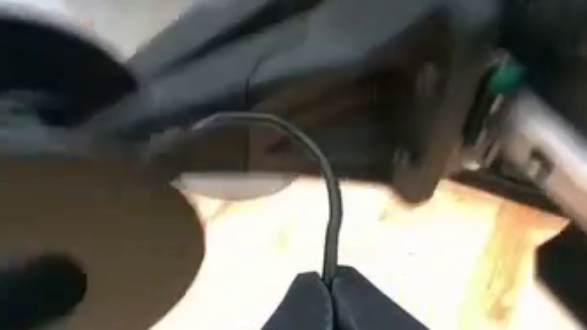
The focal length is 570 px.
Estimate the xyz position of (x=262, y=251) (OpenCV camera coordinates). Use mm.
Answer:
(-26, 72, 473)

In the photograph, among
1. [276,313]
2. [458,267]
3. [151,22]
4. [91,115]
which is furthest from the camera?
[151,22]

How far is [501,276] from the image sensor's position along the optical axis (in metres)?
0.461

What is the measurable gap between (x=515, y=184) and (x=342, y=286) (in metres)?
0.483

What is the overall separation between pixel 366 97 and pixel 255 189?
0.401 metres

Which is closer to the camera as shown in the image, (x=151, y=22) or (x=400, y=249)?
(x=400, y=249)

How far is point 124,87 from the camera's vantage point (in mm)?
108

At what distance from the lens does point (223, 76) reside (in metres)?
0.113

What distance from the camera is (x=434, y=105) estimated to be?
0.122 meters

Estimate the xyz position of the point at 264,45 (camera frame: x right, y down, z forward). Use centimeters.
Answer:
(-0.6, -2.4, 11.7)

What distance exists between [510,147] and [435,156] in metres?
0.016

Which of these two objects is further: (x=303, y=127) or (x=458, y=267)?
(x=458, y=267)

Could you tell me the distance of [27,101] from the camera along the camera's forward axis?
0.098 metres

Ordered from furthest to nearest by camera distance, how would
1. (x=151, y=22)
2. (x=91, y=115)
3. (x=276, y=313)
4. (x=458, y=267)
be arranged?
(x=151, y=22), (x=458, y=267), (x=91, y=115), (x=276, y=313)

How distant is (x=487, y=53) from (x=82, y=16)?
9.096 feet

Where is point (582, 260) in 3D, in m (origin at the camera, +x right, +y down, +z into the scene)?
(0.062, 0.021, 0.125)

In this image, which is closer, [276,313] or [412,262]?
[276,313]

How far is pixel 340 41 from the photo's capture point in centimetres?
11.5

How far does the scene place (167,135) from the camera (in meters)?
0.111

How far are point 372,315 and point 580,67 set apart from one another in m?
0.076

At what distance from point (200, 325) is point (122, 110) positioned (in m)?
0.328

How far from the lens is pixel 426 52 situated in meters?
0.118

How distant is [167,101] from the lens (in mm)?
110
